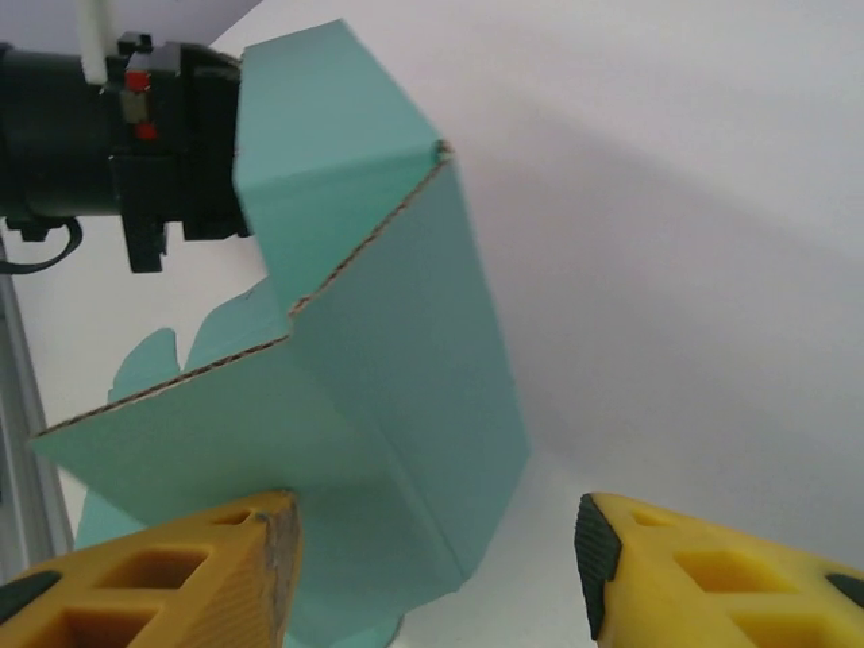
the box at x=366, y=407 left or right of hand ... left
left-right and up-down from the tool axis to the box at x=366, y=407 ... left 1.3 cm, up 2.1 cm
